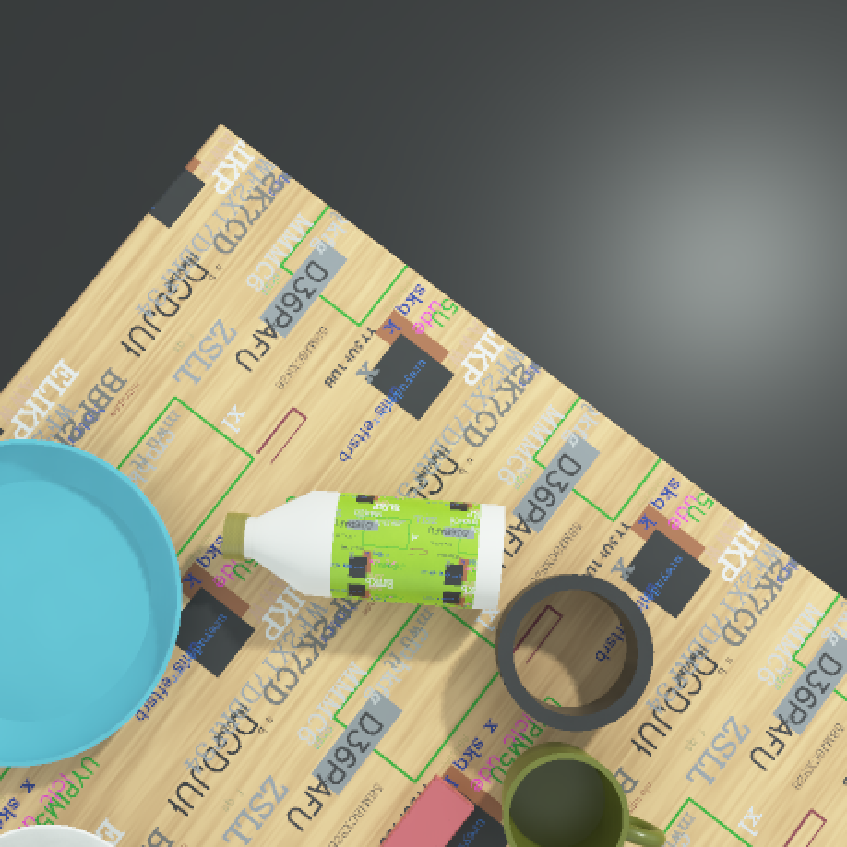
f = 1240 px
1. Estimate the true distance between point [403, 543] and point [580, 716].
5.9 inches.
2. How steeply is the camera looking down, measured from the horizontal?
83 deg.
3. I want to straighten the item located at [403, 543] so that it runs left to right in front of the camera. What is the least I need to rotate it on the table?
5 deg.
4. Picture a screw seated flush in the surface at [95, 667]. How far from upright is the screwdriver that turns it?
0 deg.
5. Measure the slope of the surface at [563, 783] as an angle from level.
0 deg.
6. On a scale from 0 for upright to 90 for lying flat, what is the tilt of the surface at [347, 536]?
80 deg.
